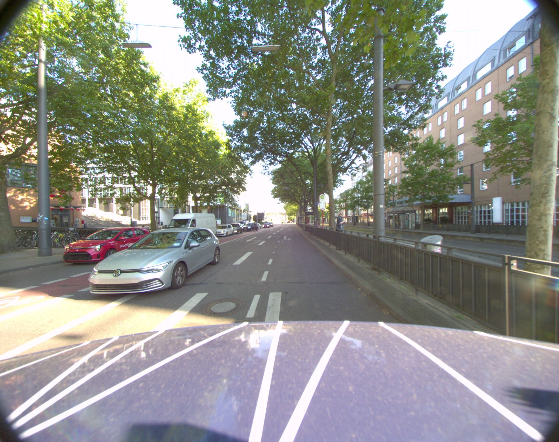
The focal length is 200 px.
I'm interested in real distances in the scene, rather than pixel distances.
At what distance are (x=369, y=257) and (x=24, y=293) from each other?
30.5ft

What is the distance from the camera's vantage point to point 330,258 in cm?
805

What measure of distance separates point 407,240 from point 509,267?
9.50m

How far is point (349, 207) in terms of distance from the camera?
155 ft

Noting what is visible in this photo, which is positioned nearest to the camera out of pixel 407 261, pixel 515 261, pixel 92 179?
pixel 407 261

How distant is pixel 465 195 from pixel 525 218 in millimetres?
8089

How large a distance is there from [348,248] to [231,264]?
15.2 ft

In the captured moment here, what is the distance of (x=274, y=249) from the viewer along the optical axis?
12.1 meters

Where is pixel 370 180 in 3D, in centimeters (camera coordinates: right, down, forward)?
(1745, -823, 3798)

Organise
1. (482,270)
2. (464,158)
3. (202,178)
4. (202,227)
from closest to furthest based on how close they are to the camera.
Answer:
(482,270) → (202,227) → (202,178) → (464,158)

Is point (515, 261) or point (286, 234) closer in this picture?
point (515, 261)

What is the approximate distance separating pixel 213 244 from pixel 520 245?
1691 centimetres

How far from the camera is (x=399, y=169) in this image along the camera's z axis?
5185 cm

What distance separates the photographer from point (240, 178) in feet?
110

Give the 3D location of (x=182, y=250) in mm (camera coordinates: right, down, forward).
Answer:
(-2595, 727, 5194)

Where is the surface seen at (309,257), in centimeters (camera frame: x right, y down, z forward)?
(130, 156, 887)

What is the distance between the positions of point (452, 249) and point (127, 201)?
109ft

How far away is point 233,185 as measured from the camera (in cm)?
3134

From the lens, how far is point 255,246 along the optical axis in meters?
13.7

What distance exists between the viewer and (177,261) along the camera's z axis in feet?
15.8

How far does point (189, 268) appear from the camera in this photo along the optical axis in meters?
5.27

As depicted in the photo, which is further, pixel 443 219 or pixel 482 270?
pixel 443 219

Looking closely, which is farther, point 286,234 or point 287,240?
point 286,234
